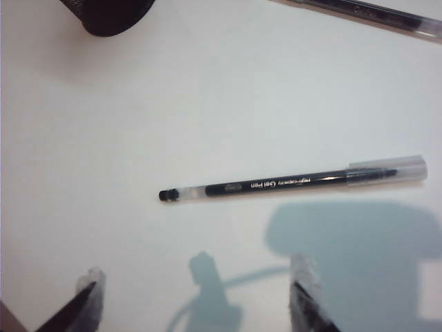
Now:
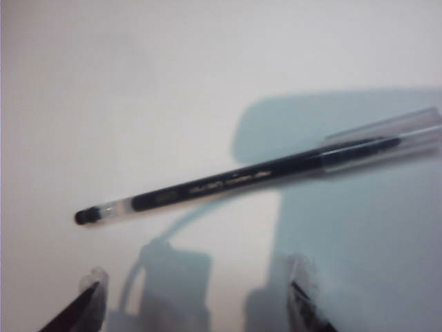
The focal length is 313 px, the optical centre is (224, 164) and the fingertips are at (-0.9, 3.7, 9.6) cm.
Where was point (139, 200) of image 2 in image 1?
[211, 188]
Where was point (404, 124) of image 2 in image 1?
[401, 162]
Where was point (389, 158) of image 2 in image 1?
[389, 182]
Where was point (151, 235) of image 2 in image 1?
[215, 215]
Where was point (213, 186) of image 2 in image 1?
[268, 184]
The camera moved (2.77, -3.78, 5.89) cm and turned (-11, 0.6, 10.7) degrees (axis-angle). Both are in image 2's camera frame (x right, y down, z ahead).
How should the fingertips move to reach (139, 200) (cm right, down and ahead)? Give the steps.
In image 1: (211, 188)
Lens distortion: small
Corrected for the turn = (211, 188) rotated by (11, -0.6, -10.7) degrees = (207, 130)
Parallax in y = 130 - 200 = -70 px
Pixels from centre = 130 - 164 = -34 px
Depth = (focal length * move down - pixels from centre * move ahead) / parallax = (313 * (-3.78) - (-34) * 5.89) / (-70) = (-1183.14 - (-200.26)) / (-70) = -982.88 / (-70) = 14.0 cm
Right of the camera = (x - centre x) * depth / focal length = (139 - 224) * 14.0 / 313 = -3.8 cm
Down from the camera = (y - centre y) * depth / focal length = (200 - 164) * 14.0 / 313 = 1.6 cm
From the fingertips = (right, down, depth) - fingertips = (-3.8, 1.6, 14.0) - (-0.9, 3.7, 9.6) = (-2.9, -2.1, 4.4) cm
Between the fingers? no
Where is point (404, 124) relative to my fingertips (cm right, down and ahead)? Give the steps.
In image 1: (401, 162)
Lens distortion: small
Corrected for the turn = (401, 162) rotated by (11, -0.6, -10.7) degrees = (393, 68)
Parallax in y = 68 - 124 = -56 px
Pixels from centre = 68 - 164 = -96 px
Depth = (focal length * move down - pixels from centre * move ahead) / parallax = (313 * (-3.78) - (-96) * 5.89) / (-56) = (-1183.14 - (-565.44)) / (-56) = -617.7 / (-56) = 11.0 cm
Right of the camera = (x - centre x) * depth / focal length = (404 - 224) * 11.0 / 313 = 6.3 cm
Down from the camera = (y - centre y) * depth / focal length = (124 - 164) * 11.0 / 313 = -1.4 cm
From the fingertips = (right, down, depth) - fingertips = (6.3, -1.4, 11.0) - (-0.9, 3.7, 9.6) = (7.2, -5.1, 1.4) cm
Between the fingers? no
